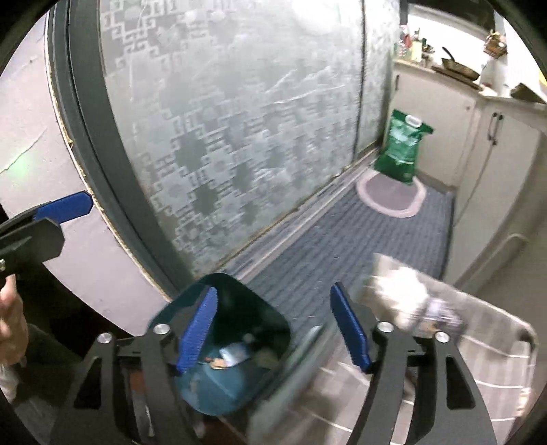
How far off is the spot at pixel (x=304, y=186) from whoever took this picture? 719 millimeters.
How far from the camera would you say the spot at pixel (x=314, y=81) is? 481 millimeters.
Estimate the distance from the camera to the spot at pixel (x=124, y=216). 292 millimeters.
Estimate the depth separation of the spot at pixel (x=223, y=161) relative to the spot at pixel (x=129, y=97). 208 millimeters.
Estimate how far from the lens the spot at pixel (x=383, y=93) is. 960 millimeters.
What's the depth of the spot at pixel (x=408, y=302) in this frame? 134 millimeters.
